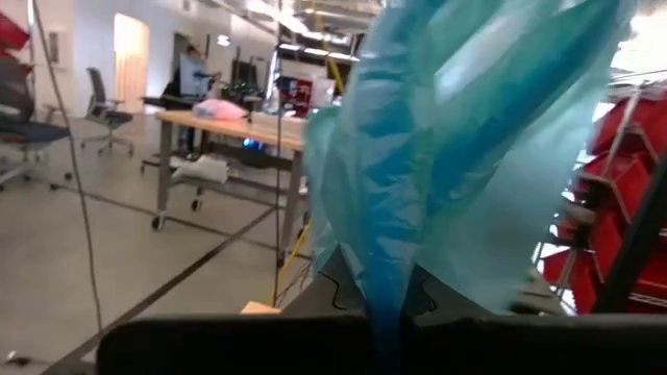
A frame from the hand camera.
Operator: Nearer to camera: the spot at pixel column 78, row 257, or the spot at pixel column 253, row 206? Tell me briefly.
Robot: That would be the spot at pixel column 78, row 257.
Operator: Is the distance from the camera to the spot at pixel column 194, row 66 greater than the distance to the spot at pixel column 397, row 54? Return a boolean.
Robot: true
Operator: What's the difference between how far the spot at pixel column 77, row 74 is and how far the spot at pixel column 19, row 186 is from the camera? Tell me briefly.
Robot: by 1.28 m
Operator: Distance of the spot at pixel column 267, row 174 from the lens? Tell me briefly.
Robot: It's 3.60 m away.
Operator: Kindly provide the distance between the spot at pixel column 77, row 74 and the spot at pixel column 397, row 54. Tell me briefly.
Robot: Around 5.77 m, point to point.
